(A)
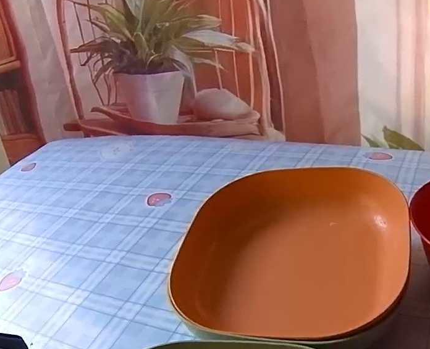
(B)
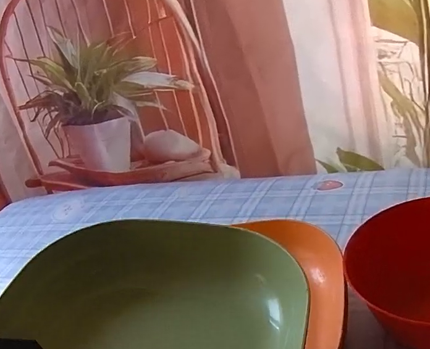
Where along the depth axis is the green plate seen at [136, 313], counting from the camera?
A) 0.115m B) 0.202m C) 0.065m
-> B) 0.202m
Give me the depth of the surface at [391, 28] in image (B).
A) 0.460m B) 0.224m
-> A) 0.460m
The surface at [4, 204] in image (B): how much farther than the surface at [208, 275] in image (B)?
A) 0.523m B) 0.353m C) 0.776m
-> C) 0.776m
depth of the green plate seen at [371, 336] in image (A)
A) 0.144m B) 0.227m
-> B) 0.227m
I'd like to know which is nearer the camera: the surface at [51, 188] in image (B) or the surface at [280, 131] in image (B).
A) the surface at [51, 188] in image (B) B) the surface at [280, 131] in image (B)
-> B) the surface at [280, 131] in image (B)
